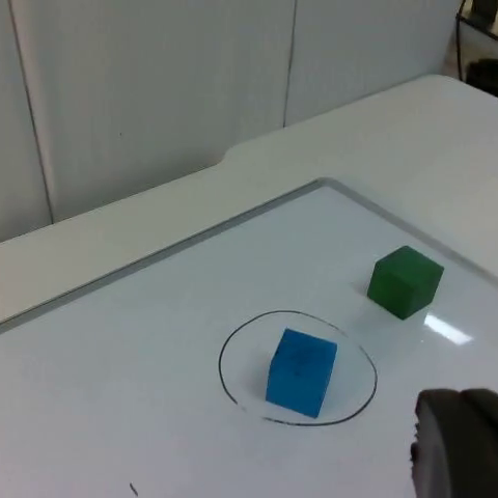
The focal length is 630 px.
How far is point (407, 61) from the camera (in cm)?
110.7
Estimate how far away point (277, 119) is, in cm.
98.3
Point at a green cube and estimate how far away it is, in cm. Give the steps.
Pixel: (404, 281)
Endpoints: (374, 265), (432, 299)
Apparent size = √((432 - 374)² + (299 - 265)²) = 67 px
Actual size ≈ 7.3 cm
Depth = focal length × actual size / apparent size = 630 × 7.3 / 67 = 68.6 cm
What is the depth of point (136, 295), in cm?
67.5
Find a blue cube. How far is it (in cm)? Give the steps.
Pixel: (300, 371)
Endpoints: (288, 408), (312, 336)
Apparent size = √((312 - 288)² + (408 - 336)²) = 76 px
Actual size ≈ 6.7 cm
Depth = focal length × actual size / apparent size = 630 × 6.7 / 76 = 55.5 cm
